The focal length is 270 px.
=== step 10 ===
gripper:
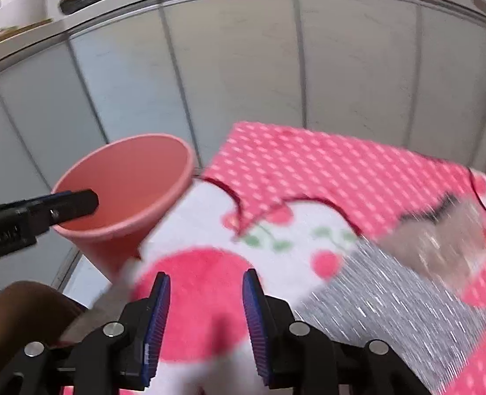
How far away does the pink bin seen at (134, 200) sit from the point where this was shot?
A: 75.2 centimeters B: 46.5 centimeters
B
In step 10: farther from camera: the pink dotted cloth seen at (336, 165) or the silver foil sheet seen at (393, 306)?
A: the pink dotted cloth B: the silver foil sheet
A
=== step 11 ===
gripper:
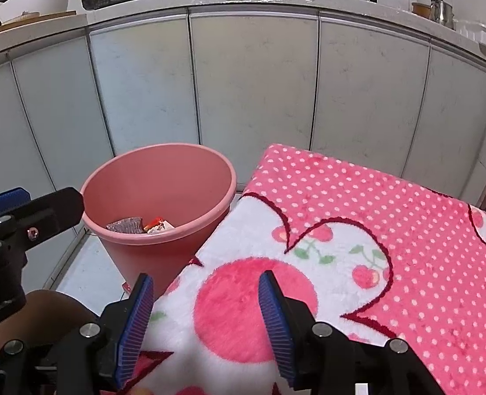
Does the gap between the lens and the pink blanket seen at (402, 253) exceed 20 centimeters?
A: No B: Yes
B
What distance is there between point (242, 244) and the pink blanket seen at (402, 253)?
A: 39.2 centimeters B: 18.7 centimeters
B
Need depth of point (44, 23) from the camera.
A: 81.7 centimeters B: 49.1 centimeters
B
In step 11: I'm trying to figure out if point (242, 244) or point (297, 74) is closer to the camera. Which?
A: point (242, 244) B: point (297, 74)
A
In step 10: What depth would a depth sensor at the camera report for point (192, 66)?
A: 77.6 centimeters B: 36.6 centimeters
A
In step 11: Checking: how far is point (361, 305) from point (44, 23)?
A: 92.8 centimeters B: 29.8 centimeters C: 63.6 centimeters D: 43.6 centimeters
A
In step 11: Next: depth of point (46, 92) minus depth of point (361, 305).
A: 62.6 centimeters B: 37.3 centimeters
B
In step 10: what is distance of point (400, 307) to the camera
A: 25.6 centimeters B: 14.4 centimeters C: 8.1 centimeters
B
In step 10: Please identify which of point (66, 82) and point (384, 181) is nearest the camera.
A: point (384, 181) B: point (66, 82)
A
